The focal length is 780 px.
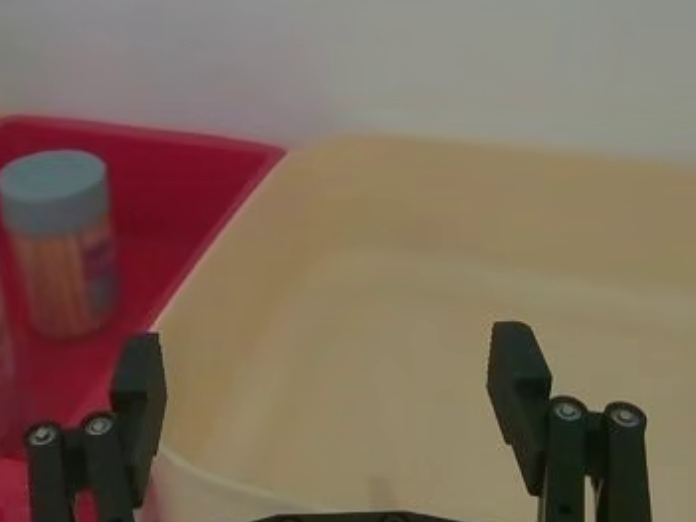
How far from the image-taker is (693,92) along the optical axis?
0.369 m

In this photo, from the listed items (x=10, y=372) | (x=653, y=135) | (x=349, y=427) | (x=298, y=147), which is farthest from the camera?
(x=298, y=147)

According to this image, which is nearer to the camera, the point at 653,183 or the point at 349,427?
the point at 349,427

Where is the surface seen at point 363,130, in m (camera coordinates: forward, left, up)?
(0.414, -0.008, 0.070)

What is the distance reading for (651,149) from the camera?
0.386 m

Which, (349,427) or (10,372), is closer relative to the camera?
(10,372)

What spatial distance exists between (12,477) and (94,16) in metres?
0.270

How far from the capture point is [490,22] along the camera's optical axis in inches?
14.64

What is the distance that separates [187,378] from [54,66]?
0.761 ft

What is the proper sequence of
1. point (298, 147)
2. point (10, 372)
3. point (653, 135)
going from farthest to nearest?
point (298, 147), point (653, 135), point (10, 372)

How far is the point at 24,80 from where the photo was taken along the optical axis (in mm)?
435

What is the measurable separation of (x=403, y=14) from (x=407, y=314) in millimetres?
149

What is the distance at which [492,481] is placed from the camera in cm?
32.3

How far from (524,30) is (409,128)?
7.7cm

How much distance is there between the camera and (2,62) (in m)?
0.431

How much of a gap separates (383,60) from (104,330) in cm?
19.3

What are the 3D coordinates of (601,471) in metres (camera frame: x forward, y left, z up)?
(0.148, -0.046, -0.037)

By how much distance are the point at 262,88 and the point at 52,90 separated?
0.127 metres

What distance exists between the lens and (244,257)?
34.1 centimetres

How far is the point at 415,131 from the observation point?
1.343ft

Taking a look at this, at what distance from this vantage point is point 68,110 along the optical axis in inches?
17.30

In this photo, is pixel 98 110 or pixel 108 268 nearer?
pixel 108 268

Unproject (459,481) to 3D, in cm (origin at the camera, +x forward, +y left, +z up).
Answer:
(32.2, -4.3, -8.6)
